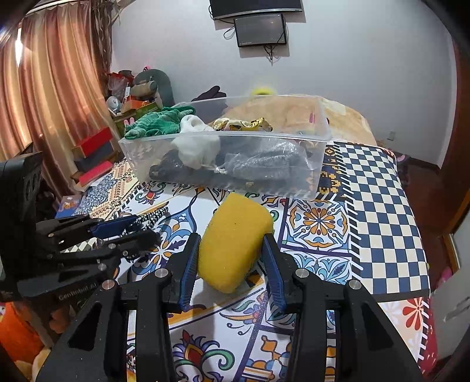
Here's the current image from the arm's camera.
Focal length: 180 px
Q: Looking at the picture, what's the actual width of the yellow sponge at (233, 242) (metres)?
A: 0.038 m or so.
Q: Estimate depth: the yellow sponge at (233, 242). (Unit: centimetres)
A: Close to 10.6 cm.
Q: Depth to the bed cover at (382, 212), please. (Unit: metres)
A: 0.144 m from the camera.
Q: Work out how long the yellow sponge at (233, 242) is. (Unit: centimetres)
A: close to 6.2 cm
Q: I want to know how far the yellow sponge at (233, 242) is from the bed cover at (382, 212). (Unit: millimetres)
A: Around 167 mm, point to point.
